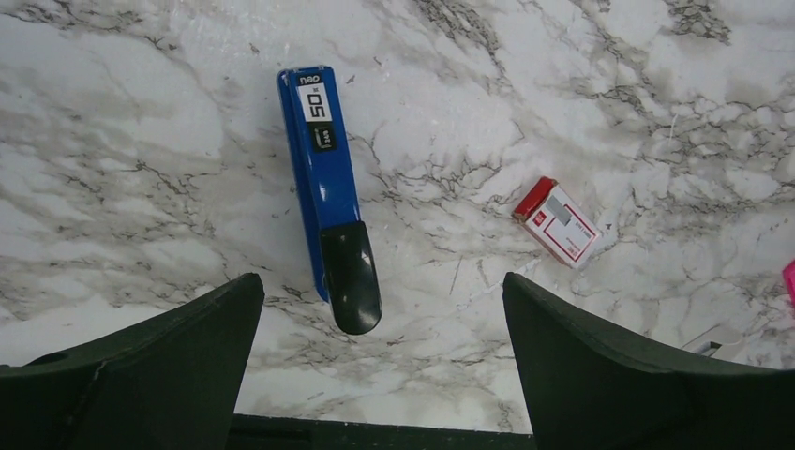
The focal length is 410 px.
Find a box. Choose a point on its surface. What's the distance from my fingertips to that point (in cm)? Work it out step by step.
Where the fingertips would meet: pixel (381, 281), depth ≈ 14.9 cm
Box: pixel (547, 213), depth ≈ 29.5 cm
Ahead = object depth − fingertip depth = 29.5 − 14.9 = 14.6 cm
Right of the fingertips ≈ 11.4 cm
Down from the fingertips ≈ -3.1 cm
Total distance = √(ahead² + right² + down²) = √(14.6² + 11.4² + (-3.1)²) = 18.8 cm
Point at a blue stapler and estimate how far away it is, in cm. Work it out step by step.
Location: (340, 252)
Edges: (305, 68), (356, 334)
Apparent span = √((356 − 305)² + (334 − 68)²) = 271 px
True span ≈ 14.3 cm
Depth = focal length × true span / apparent span = 410 × 14.3 / 271 = 21.6 cm
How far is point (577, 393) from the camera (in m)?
0.088
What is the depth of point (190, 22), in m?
0.210
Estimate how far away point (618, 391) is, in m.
0.072
